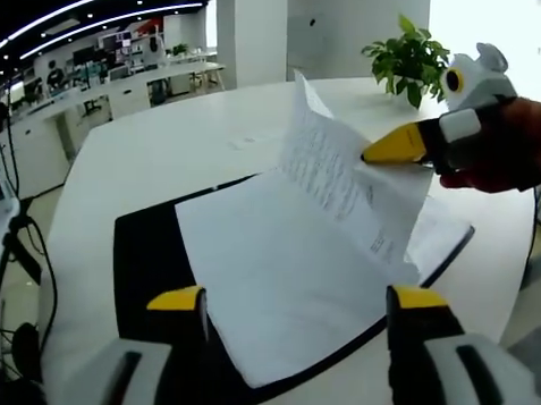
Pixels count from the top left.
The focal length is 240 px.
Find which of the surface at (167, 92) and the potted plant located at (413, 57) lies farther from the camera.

It would be the surface at (167, 92).

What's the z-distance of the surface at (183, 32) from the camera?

551.9cm.

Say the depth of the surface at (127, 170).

Around 46.4cm.

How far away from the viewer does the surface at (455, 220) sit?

It's roughly 28.8cm from the lens.

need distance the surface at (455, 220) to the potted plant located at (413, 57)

70.0cm

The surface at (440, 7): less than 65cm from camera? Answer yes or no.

no

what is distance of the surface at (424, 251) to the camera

Looks like 25.3cm.

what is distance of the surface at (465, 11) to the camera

110.1cm from the camera.

